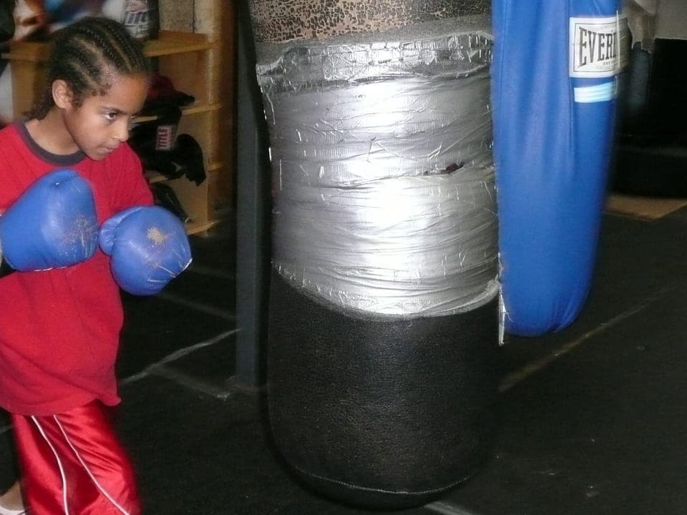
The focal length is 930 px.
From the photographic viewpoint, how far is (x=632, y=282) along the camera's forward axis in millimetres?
4113

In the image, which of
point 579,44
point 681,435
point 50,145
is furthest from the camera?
point 681,435

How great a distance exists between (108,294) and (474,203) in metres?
0.79

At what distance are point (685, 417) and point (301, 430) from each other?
5.48 ft

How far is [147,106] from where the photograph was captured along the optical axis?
412cm

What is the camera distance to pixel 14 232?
1.60 metres

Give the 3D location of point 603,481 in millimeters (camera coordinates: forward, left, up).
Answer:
(2451, -682, -586)

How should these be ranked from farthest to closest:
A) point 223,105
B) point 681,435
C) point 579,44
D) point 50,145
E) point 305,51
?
point 223,105 > point 681,435 > point 579,44 > point 50,145 > point 305,51

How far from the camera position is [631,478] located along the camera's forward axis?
2468 millimetres

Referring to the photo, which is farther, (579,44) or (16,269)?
(579,44)

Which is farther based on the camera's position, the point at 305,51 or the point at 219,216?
the point at 219,216

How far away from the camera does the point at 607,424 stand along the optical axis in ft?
9.16

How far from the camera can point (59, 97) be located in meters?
1.69

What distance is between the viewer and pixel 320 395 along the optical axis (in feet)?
5.09

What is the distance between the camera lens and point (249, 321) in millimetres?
2928

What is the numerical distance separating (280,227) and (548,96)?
2.65ft

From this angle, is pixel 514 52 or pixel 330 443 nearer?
pixel 330 443

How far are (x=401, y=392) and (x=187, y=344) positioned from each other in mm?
1952

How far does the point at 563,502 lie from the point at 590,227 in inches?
27.4

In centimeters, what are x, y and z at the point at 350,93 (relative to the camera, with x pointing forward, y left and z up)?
(143, -1, 25)

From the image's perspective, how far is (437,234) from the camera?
147 centimetres

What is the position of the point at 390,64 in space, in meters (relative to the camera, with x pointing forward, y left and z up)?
(1.42, -0.07, 0.29)

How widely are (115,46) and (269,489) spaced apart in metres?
1.23
